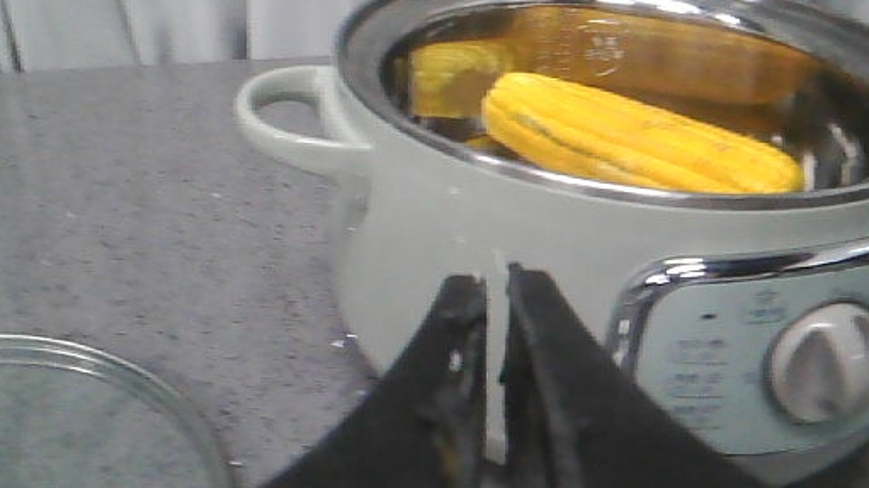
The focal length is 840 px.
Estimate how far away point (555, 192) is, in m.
0.241
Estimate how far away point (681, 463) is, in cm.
6.7
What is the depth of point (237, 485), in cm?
31.1
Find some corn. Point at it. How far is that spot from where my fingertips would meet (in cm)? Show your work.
Where the fingertips would meet: at (489, 372), depth: about 11.6 cm
Corn: at (568, 126), depth: about 38.9 cm
Ahead = object depth - fingertip depth = 38.9 - 11.6 = 27.3 cm
Right of the fingertips: about 3.6 cm
Down from the fingertips: about -3.7 cm
Total distance = sqrt(ahead^2 + right^2 + down^2) = sqrt(27.3^2 + 3.6^2 + (-3.7)^2) = 27.8 cm
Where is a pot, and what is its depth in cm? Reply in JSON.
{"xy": [772, 317], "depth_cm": 24.3}
